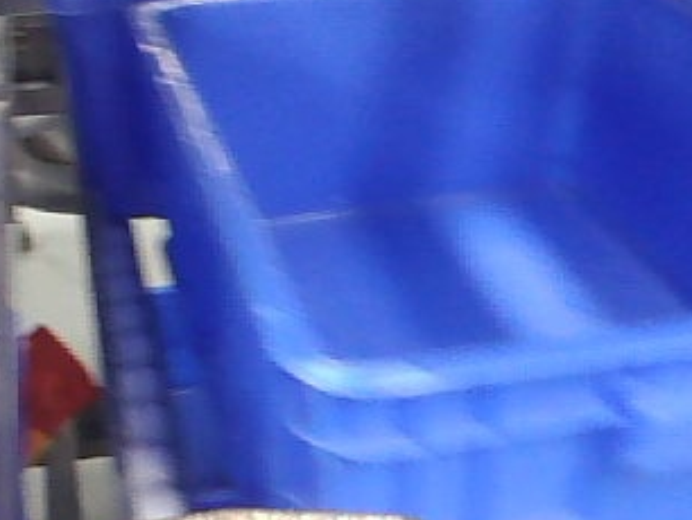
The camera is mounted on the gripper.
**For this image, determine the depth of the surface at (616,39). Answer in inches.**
Looking through the camera, the surface at (616,39) is about 29.4 inches away.

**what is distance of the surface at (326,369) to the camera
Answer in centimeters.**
From the lens, the surface at (326,369) is about 35.5 centimeters away.

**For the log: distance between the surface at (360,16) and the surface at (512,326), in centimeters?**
From the surface at (360,16) to the surface at (512,326) it is 22.1 centimeters.

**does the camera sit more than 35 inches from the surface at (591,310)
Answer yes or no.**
no

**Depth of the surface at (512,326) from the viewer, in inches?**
Looking through the camera, the surface at (512,326) is about 26.0 inches away.

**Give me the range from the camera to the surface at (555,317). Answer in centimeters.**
The camera is separated from the surface at (555,317) by 66.9 centimeters.

